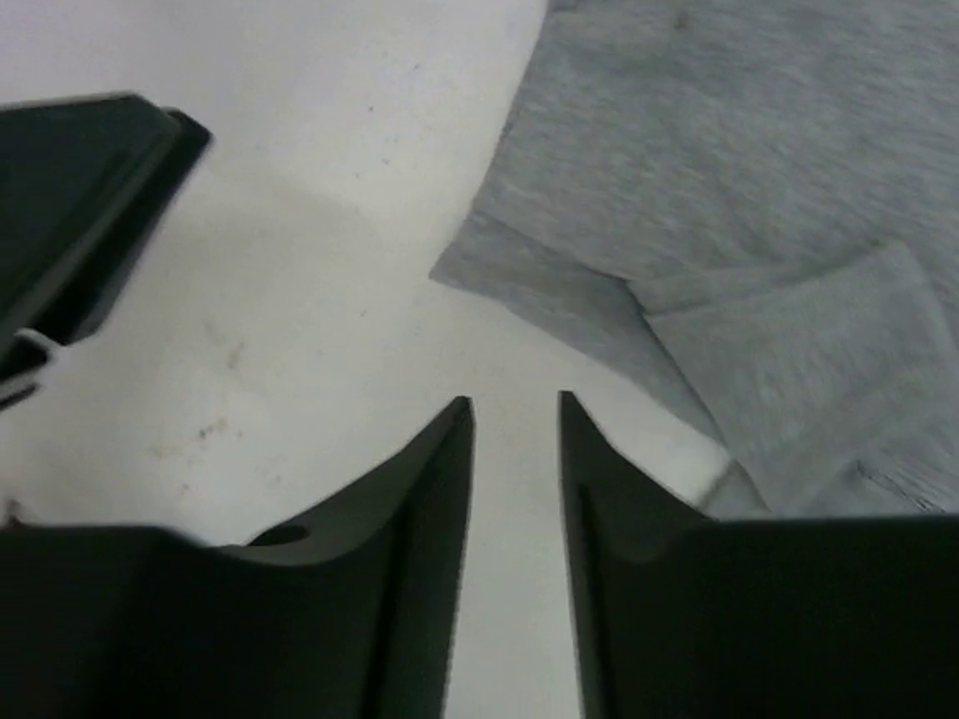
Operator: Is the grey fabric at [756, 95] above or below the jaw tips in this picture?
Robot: above
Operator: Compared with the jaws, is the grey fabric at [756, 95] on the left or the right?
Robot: right
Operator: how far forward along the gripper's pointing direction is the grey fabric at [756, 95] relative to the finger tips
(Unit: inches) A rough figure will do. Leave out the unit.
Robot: 4
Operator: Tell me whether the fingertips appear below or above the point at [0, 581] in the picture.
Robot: above
